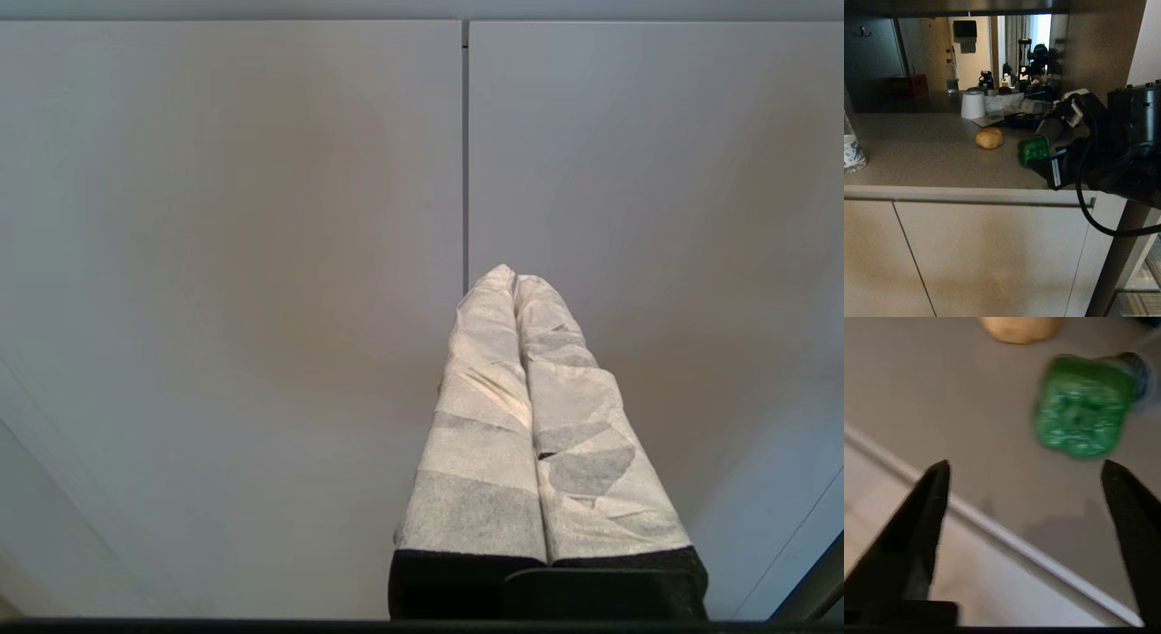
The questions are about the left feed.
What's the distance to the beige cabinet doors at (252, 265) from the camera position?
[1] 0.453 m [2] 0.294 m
1
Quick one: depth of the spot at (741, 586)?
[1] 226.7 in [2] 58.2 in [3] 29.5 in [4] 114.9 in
3
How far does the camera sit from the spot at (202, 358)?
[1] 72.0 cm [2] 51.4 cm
2
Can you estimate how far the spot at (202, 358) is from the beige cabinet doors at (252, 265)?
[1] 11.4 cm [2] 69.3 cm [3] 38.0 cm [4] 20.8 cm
1
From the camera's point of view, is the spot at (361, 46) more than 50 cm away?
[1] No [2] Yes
1
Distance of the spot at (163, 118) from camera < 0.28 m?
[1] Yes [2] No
2
